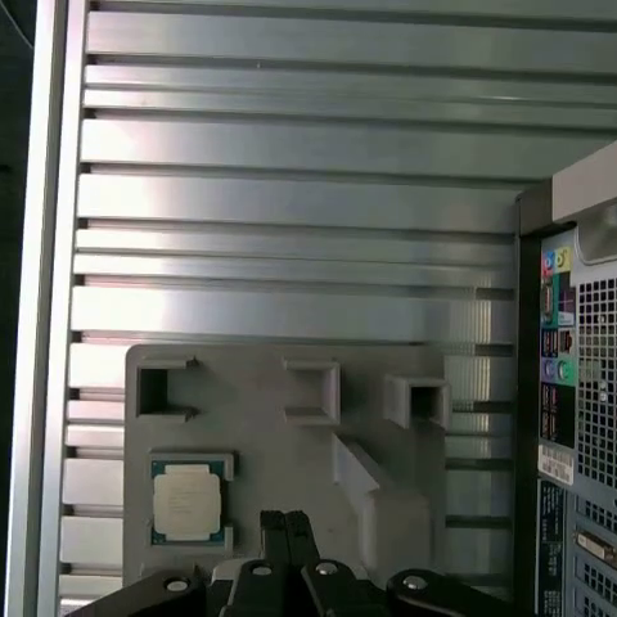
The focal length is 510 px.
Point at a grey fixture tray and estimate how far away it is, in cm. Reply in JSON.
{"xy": [369, 465], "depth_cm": 26.7}
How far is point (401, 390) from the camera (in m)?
0.314
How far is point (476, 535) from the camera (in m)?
0.349
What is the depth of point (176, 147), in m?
0.358
